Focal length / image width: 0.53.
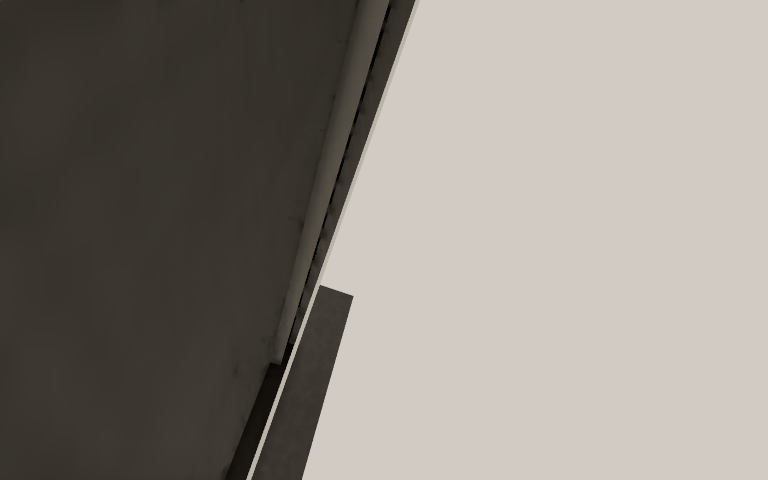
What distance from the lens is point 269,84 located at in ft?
1.225

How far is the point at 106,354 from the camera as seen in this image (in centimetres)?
23.9

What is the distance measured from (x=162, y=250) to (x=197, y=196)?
0.155 feet

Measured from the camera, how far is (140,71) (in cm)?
17.7

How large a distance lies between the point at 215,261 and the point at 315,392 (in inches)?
69.20

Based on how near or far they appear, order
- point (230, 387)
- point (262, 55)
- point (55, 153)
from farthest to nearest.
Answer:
point (230, 387), point (262, 55), point (55, 153)

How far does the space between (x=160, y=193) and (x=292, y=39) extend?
0.232 meters

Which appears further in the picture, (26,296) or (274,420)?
(274,420)

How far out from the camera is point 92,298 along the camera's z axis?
0.203 m

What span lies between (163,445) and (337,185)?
888 millimetres

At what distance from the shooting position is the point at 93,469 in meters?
0.280

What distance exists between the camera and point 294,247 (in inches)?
46.17

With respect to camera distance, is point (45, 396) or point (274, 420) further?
point (274, 420)

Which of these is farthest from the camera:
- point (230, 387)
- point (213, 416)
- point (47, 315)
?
point (230, 387)

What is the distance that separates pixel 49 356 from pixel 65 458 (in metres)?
0.091

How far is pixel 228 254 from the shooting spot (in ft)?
1.452

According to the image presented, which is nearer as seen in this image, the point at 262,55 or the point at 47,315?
the point at 47,315

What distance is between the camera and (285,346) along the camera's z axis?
1.864m

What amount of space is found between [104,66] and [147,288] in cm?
15.1

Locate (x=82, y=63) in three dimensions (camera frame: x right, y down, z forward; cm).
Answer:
(-10.2, -6.0, 14.3)

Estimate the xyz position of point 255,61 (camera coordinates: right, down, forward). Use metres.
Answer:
(-0.096, -0.133, 0.316)

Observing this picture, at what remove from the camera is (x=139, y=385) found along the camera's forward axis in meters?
0.312

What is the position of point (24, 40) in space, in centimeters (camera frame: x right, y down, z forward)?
(-10.1, -5.6, 11.8)
